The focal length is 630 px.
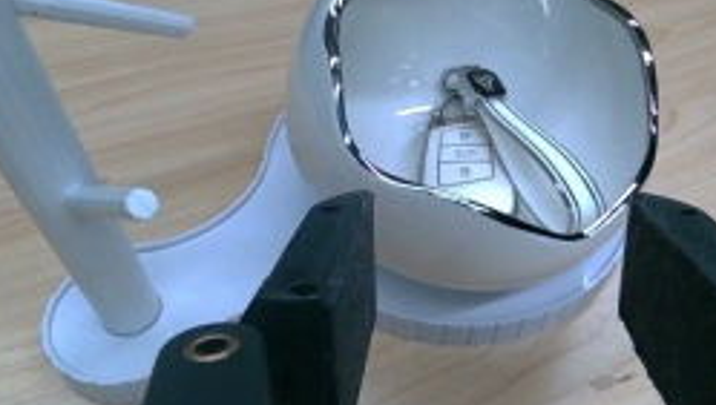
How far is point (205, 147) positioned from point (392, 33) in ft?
0.36

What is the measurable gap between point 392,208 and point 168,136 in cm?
16.8

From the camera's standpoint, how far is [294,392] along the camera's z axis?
0.257 ft

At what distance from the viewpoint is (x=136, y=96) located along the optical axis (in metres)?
0.33

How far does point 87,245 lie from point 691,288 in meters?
0.17

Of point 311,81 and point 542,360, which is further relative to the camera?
point 542,360

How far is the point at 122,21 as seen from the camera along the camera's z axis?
170mm

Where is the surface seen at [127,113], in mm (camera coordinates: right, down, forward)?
(-111, -44, 323)

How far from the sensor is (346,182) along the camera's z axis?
187mm

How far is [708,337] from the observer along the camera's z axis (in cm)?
7.2

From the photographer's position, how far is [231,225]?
0.862 ft

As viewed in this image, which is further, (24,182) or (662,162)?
(662,162)

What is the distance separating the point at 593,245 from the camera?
0.650ft

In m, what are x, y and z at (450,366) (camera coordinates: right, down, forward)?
(0.035, 0.063, 0.236)

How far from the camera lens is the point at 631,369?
232mm

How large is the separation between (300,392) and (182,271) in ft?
0.59

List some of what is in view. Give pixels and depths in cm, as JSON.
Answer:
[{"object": "car key", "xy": [470, 142], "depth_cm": 25.6}]
